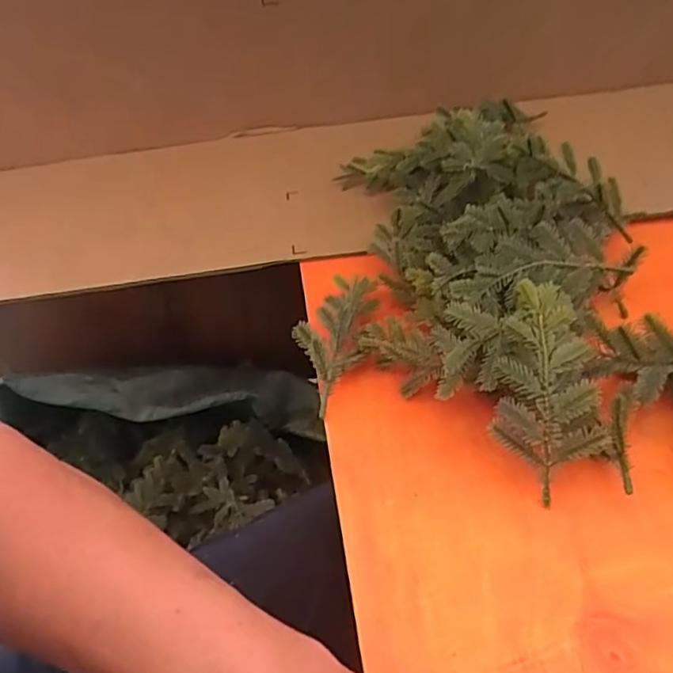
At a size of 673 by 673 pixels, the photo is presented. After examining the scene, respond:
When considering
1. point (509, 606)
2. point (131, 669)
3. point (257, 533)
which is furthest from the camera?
point (257, 533)

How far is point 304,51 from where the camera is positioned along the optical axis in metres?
0.624

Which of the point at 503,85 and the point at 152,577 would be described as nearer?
the point at 152,577

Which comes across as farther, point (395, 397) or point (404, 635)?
point (395, 397)

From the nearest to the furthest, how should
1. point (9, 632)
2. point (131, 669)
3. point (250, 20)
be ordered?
1. point (131, 669)
2. point (9, 632)
3. point (250, 20)

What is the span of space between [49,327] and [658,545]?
0.703 m

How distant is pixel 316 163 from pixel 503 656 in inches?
22.68

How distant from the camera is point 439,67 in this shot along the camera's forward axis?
73.8cm

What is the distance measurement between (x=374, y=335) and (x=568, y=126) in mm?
364

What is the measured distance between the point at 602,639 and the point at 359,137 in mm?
563

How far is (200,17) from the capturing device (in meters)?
0.424

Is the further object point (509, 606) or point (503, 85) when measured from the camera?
point (503, 85)

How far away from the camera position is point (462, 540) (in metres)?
0.320

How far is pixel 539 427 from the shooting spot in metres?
0.327

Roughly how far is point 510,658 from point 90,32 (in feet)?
1.498

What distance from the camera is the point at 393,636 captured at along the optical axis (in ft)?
0.944

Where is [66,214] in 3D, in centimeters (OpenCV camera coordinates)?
(-28.7, -13.0, 63.7)

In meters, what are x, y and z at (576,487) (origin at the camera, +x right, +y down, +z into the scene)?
(0.134, 0.084, 0.336)

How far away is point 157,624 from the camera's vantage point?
240mm

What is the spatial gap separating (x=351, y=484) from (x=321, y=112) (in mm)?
574

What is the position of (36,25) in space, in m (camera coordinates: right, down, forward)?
(-0.218, -0.226, 0.436)

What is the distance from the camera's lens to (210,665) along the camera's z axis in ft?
0.755

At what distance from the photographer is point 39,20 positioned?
426 millimetres
